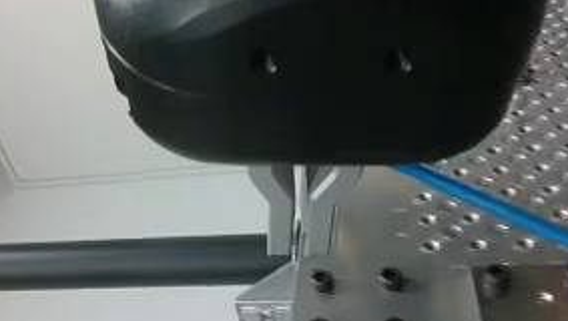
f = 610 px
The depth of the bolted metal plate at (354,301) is 0.26 meters.
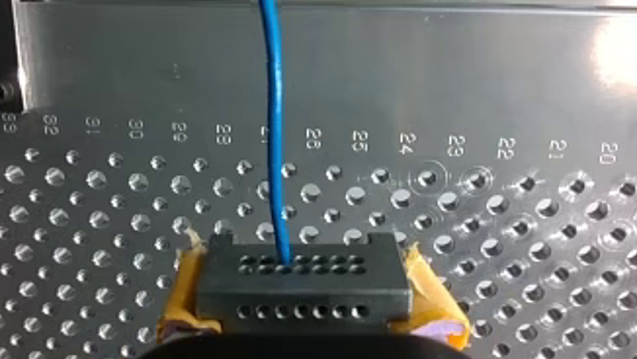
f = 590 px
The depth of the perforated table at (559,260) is 0.26 meters.
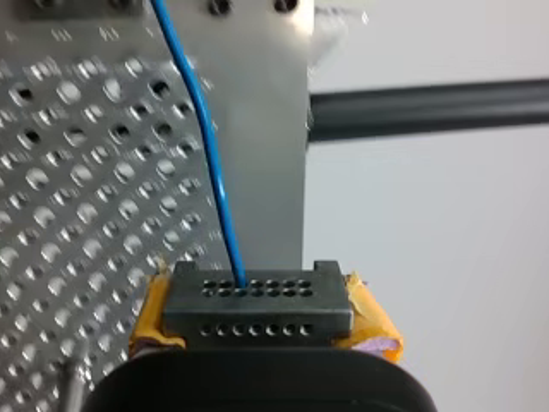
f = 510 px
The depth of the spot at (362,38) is 0.29 meters.
